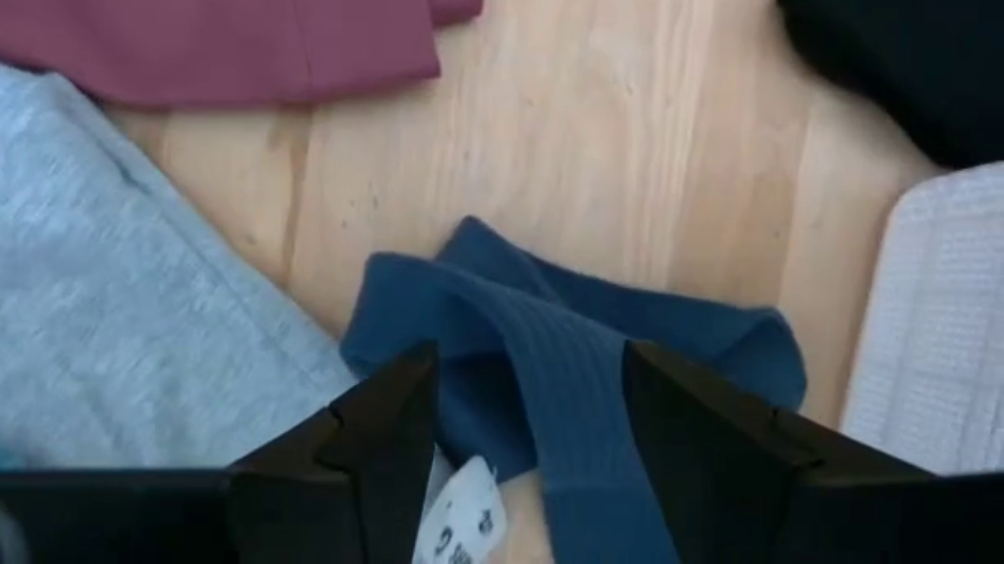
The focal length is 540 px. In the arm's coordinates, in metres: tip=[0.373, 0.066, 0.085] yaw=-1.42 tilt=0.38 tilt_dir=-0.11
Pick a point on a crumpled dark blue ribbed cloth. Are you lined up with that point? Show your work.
Crumpled dark blue ribbed cloth: pixel (583, 366)
Spot straight below the gripper: (505, 342)
Error right in the image ≈ 0.025 m
Error up in the image ≈ -0.009 m
Image right, in the arm's axes = (cos(yaw), sin(yaw)) = (cos(-1.42), sin(-1.42)) = (0.150, -0.989)
Image up, in the arm's axes = (-sin(yaw), cos(yaw)) = (0.989, 0.150)
Move = error right · image right + error up · image up = 0.025 · (0.150, -0.989) + (-0.009) · (0.989, 0.150) = (-0.005, -0.026) m
Target = tip + move = (0.373, 0.066) + (-0.005, -0.026) = (0.368, 0.040) m
Distance to move = √((-0.005)² + (-0.026)²) = 0.026 m
Lined up (within 0.02 m)? 0.026 ≥ 0.02, so no
